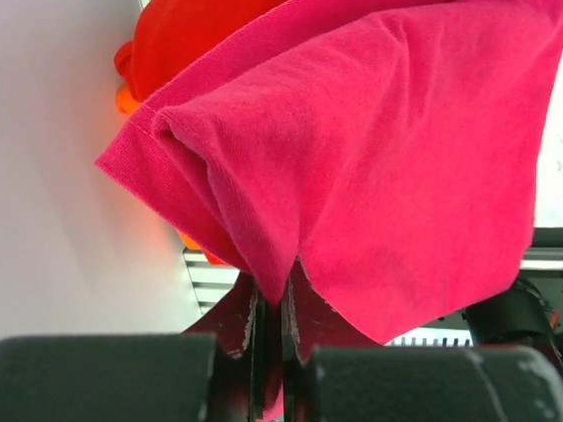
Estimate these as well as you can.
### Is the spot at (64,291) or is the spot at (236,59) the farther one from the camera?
The spot at (64,291).

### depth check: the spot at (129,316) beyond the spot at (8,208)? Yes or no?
Yes.

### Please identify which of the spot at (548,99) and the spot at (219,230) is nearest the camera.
The spot at (219,230).

